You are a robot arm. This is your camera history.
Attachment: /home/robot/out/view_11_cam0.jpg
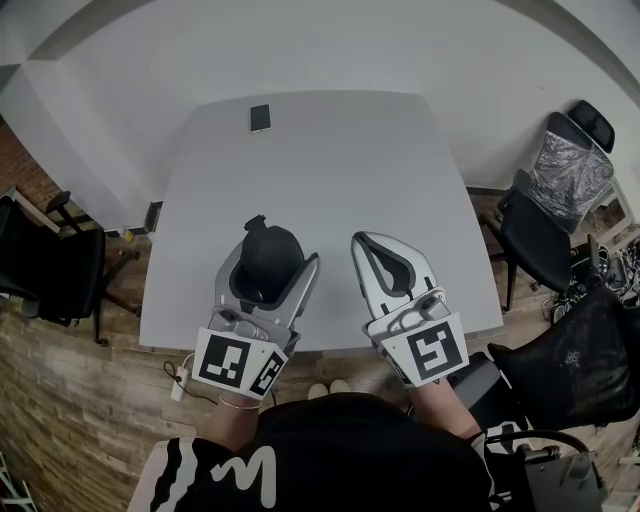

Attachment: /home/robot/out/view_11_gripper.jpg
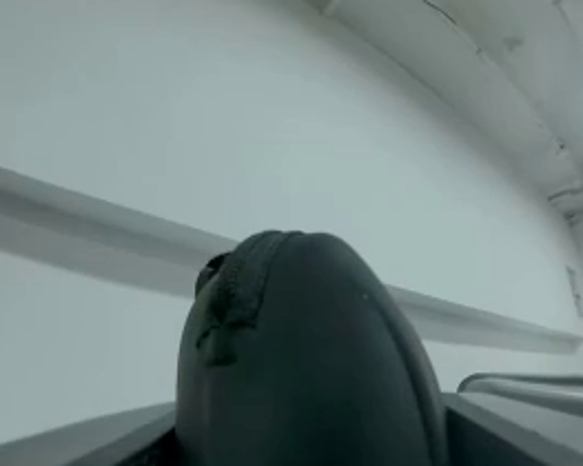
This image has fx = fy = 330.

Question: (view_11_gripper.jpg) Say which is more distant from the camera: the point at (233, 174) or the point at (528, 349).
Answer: The point at (528, 349)

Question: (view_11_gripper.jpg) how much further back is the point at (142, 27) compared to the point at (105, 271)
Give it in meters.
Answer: 0.182 meters

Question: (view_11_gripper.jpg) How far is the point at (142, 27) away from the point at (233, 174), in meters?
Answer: 0.671 meters

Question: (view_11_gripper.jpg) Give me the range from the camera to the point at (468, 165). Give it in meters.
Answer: 2.171 meters

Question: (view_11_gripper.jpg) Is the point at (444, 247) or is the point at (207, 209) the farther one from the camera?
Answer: The point at (444, 247)

